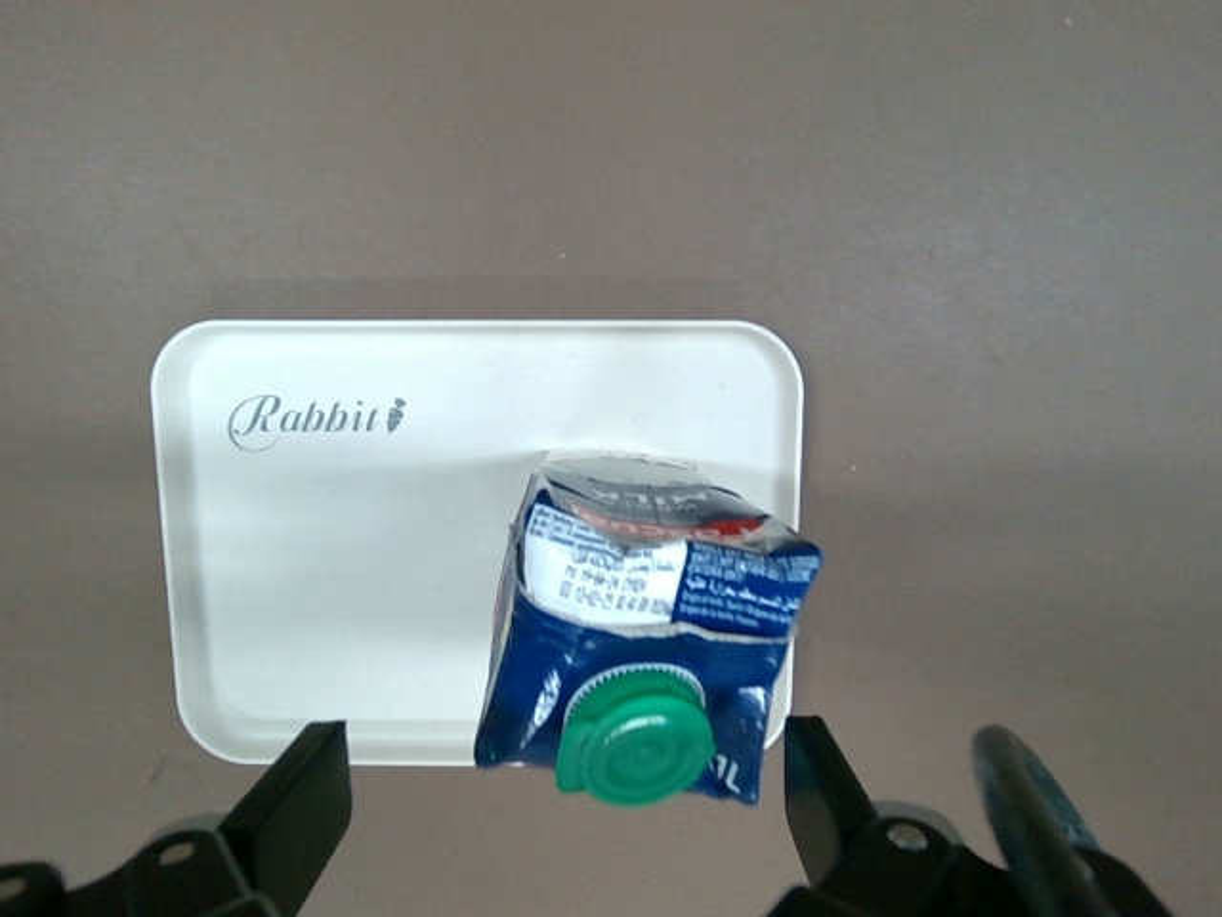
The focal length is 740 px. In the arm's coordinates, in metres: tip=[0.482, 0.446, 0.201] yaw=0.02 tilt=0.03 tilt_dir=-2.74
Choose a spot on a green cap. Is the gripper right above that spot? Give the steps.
Green cap: at (631, 742)
Going straight down, the gripper lands at: (567, 730)
Error right in the image ~ 0.014 m
Error up in the image ~ 0.004 m
Image right, in the arm's axes = (cos(yaw), sin(yaw)) = (cos(0.02), sin(0.02)) = (1.000, 0.020)
Image up, in the arm's axes = (-sin(yaw), cos(yaw)) = (-0.020, 1.000)
Move = error right * image right + error up * image up = 0.014 * (1.000, 0.020) + 0.004 * (-0.020, 1.000) = (0.014, 0.004) m
New position = tip + move = (0.482, 0.446) + (0.014, 0.004) = (0.496, 0.450) m
Distance to move = sqrt(0.014**2 + 0.004**2) = 0.015 m
Lined up (within 0.02 m)? 0.015 < 0.02, so yes
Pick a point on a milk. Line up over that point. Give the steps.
Milk: at (650, 612)
Going straight down, the gripper lands at: (567, 730)
Error right in the image ~ 0.018 m
Error up in the image ~ 0.030 m
Image right, in the arm's axes = (cos(yaw), sin(yaw)) = (cos(0.02), sin(0.02)) = (1.000, 0.020)
Image up, in the arm's axes = (-sin(yaw), cos(yaw)) = (-0.020, 1.000)
Move = error right * image right + error up * image up = 0.018 * (1.000, 0.020) + 0.030 * (-0.020, 1.000) = (0.017, 0.030) m
New position = tip + move = (0.482, 0.446) + (0.017, 0.030) = (0.499, 0.476) m
Distance to move = sqrt(0.017**2 + 0.030**2) = 0.034 m
Lined up to begin with (within 0.02 m)? 0.034 >= 0.02, so no
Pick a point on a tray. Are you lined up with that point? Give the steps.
Tray: at (346, 554)
Going straight down, the gripper lands at: (567, 730)
Error right in the image ~ -0.123 m
Error up in the image ~ -0.010 m, after correcting for the viewing angle (in raw pixels, the point is above the landing spot)
Image right, in the arm's axes = (cos(yaw), sin(yaw)) = (cos(0.02), sin(0.02)) = (1.000, 0.020)
Image up, in the arm's axes = (-sin(yaw), cos(yaw)) = (-0.020, 1.000)
Move = error right * image right + error up * image up = -0.123 * (1.000, 0.020) + (-0.010) * (-0.020, 1.000) = (-0.123, -0.012) m
New position = tip + move = (0.482, 0.446) + (-0.123, -0.012) = (0.359, 0.434) m
Distance to move = sqrt((-0.123)**2 + (-0.012)**2) = 0.124 m
Lined up (within 0.02 m)? 0.124 >= 0.02, so no
